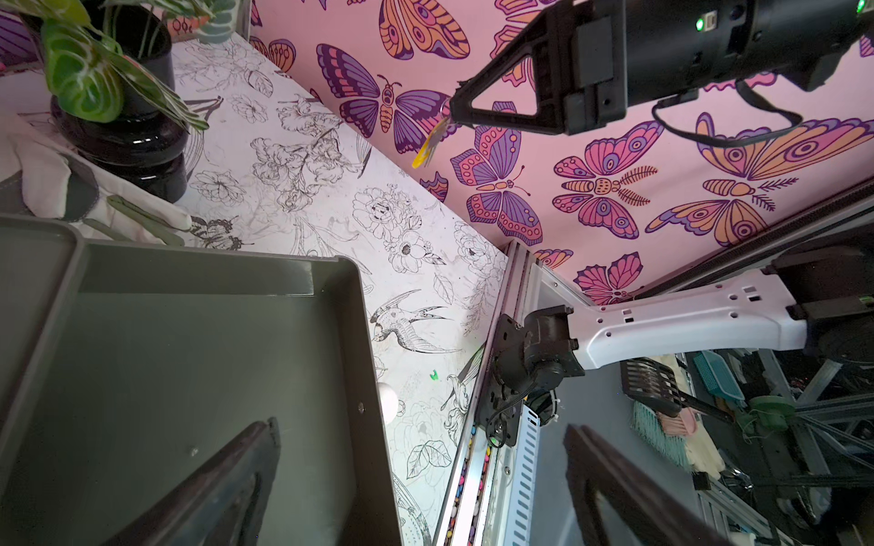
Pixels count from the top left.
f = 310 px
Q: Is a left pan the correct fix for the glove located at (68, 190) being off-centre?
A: Yes.
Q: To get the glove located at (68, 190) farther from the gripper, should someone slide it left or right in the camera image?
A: Left.
